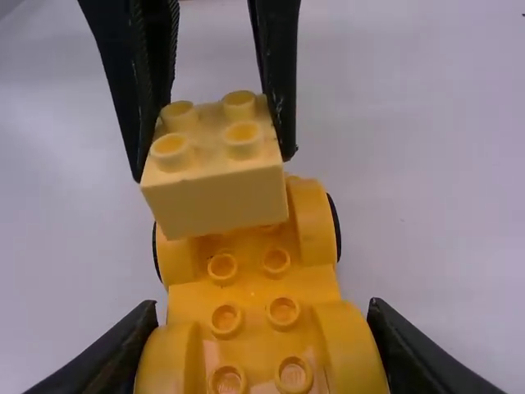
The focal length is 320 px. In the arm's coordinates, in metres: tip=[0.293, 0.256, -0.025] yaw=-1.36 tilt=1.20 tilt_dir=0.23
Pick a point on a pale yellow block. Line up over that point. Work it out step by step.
Pale yellow block: pixel (225, 201)
Where the gripper would land: (265, 318)
Offset right in the picture ≈ -0.006 m
Offset up in the picture ≈ 0.015 m
Picture right, in the arm's axes = (cos(yaw), sin(yaw)) = (cos(-1.36), sin(-1.36)) = (0.209, -0.978)
Picture up, in the arm's axes = (-sin(yaw), cos(yaw)) = (0.978, 0.209)
Move = offset right × picture right + offset up × picture up = -0.006 × (0.209, -0.978) + 0.015 × (0.978, 0.209) = (0.013, 0.009) m
Target = tip + move = (0.293, 0.256) + (0.013, 0.009) = (0.306, 0.265) m
Length of the move = √(0.013² + 0.009²) = 0.016 m
Lined up already (within 0.02 m)? 0.016 < 0.02, so yes
